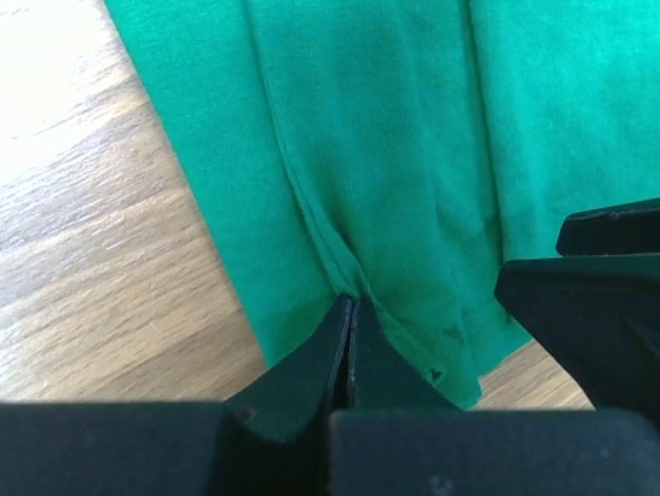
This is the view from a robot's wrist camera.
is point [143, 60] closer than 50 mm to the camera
No

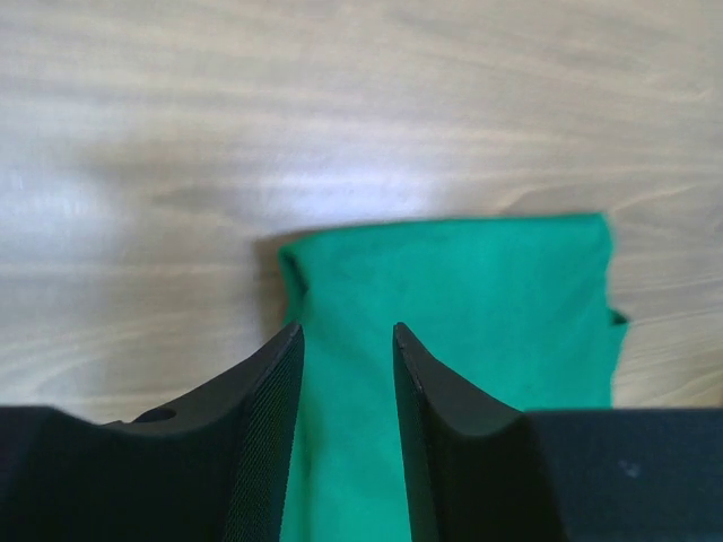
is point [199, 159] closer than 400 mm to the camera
Yes

